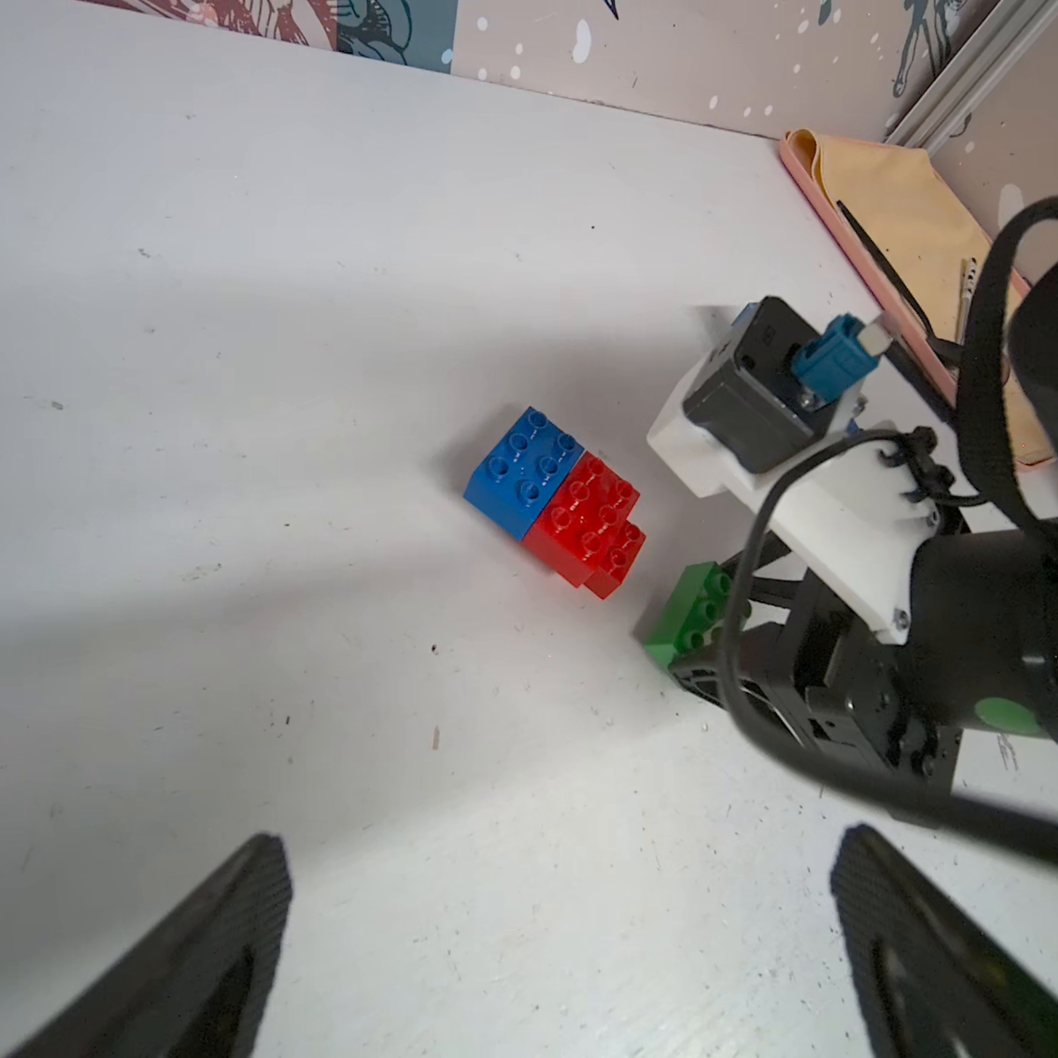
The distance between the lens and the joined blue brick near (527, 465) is 26.6 centimetres.
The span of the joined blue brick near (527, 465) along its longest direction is 4.9 centimetres.
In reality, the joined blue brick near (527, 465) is 3.4 centimetres wide.
